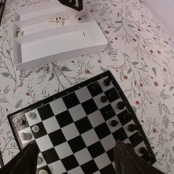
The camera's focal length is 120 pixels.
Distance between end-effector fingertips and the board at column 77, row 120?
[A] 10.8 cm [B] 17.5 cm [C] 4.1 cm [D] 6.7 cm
[B] 17.5 cm
